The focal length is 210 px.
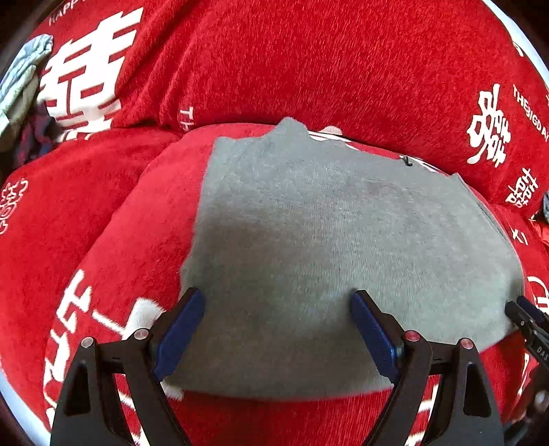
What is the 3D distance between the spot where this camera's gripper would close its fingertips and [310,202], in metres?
0.07

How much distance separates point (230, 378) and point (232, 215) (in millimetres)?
104

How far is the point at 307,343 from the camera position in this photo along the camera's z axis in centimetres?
10.3

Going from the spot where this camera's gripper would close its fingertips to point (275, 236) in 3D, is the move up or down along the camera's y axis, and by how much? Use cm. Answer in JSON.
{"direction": "up", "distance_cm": 3.4}

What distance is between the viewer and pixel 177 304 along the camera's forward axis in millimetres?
90

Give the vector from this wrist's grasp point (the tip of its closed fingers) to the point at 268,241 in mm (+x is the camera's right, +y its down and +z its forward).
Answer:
(-5, -30, 5)

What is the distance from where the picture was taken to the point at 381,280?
126 mm

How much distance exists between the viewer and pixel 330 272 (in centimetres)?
12.7

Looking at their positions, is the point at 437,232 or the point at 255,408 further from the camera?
the point at 437,232

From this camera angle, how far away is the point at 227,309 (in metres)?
0.11

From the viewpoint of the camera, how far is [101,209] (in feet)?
0.62

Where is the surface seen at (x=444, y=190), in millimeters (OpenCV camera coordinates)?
(256, -67, 243)

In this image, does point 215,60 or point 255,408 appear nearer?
point 255,408

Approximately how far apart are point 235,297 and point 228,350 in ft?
0.10

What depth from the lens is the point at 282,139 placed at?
0.21 m

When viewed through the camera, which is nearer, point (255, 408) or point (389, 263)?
point (255, 408)

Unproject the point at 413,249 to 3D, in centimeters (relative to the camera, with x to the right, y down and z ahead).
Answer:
(11.3, 1.2, 14.8)

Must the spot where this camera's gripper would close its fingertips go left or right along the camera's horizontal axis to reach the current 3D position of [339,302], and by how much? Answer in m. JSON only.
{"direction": "right", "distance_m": 0.037}

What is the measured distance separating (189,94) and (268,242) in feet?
0.98

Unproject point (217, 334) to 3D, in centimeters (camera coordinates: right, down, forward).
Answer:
(-3.2, 5.5, 10.3)

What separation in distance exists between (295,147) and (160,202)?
15.2 cm

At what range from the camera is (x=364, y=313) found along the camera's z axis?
3.70 inches

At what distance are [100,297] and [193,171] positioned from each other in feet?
0.53

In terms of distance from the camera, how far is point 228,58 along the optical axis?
219mm

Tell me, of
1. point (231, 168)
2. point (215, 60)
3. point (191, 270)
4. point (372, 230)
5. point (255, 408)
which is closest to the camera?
point (255, 408)

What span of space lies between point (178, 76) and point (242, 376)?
15.08 inches

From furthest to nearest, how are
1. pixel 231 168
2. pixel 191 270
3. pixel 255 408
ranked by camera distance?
pixel 231 168
pixel 191 270
pixel 255 408
